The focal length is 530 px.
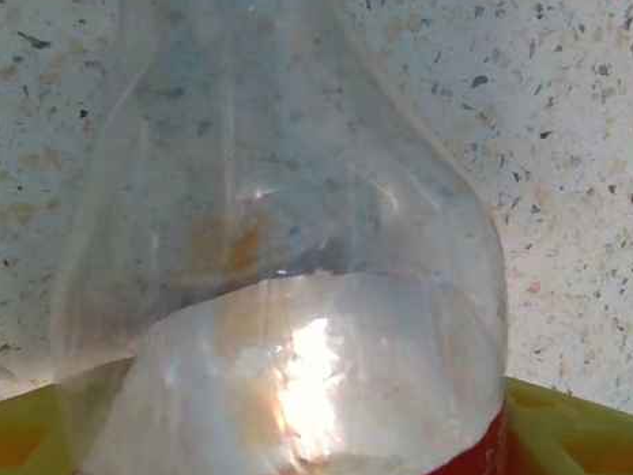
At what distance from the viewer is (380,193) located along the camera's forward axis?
0.363 feet

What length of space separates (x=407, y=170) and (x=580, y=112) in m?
0.052

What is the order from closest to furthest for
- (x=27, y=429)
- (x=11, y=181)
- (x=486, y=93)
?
(x=27, y=429) < (x=11, y=181) < (x=486, y=93)

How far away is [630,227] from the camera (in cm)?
14.7

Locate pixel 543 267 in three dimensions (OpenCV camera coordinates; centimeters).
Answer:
(5.9, 0.8, 13.9)

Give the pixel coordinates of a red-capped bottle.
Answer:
(275, 219)

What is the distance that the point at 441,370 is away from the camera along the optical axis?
2.55 inches

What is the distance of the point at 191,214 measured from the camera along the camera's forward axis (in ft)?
0.320

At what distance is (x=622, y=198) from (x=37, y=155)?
14.2 centimetres

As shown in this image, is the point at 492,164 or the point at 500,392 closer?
the point at 500,392

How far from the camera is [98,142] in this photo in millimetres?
94

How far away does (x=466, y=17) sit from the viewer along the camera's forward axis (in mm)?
114

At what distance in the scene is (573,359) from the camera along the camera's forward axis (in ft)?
0.497

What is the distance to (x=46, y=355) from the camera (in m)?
0.100

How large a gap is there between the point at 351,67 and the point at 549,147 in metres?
0.057

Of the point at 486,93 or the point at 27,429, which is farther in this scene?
the point at 486,93

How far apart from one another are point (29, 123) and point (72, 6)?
2.2cm

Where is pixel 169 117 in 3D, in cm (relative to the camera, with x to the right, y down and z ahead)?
(-2.7, -2.2, 9.5)
